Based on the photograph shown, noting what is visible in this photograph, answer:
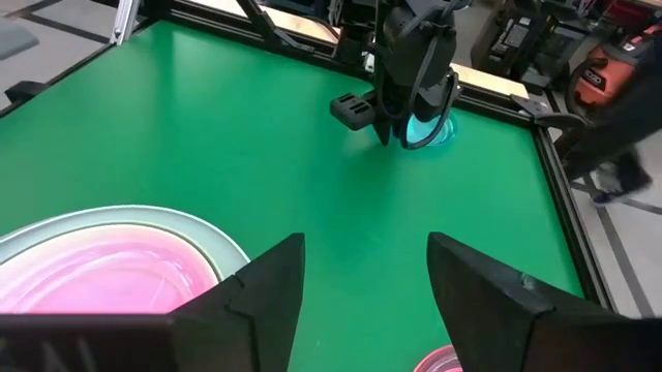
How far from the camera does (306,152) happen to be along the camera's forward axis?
1.481 ft

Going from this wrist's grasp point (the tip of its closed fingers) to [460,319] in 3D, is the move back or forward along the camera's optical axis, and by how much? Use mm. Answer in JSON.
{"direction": "back", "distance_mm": 25}

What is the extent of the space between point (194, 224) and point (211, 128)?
0.163 metres

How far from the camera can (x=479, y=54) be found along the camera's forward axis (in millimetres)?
2598

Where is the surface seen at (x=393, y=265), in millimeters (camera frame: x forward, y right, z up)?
(369, 68, -84)

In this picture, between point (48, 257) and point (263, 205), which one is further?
point (263, 205)

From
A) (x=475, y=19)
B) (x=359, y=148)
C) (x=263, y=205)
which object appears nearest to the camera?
(x=263, y=205)

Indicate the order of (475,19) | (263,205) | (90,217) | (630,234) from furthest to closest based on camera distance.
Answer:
(475,19) → (630,234) → (263,205) → (90,217)

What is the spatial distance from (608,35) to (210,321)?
10.582 feet

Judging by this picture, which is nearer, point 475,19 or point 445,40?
point 445,40

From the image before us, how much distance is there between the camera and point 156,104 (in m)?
0.451

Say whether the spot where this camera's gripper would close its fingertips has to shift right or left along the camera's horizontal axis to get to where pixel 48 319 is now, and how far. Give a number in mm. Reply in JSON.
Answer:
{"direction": "left", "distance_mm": 40}

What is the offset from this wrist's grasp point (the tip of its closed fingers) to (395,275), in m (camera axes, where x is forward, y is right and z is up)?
(0.252, 0.058, -0.075)

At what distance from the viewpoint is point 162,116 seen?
1.444 feet

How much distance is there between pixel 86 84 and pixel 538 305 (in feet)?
1.846

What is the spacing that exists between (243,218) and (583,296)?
1.299ft

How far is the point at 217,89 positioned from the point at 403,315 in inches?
15.89

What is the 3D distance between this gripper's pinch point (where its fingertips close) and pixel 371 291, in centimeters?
25.1

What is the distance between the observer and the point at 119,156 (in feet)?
1.255

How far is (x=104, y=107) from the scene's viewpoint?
42.9cm

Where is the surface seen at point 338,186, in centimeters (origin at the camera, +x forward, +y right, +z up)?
(42.4, 0.8, 0.3)

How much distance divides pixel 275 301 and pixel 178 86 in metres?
0.498

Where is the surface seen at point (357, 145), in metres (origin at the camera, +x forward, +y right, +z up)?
(0.483, 0.036, 0.063)

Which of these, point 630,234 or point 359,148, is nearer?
point 359,148

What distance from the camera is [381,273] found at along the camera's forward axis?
14.12 inches

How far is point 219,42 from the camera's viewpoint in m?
0.592

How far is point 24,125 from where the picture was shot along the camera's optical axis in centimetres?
38.4
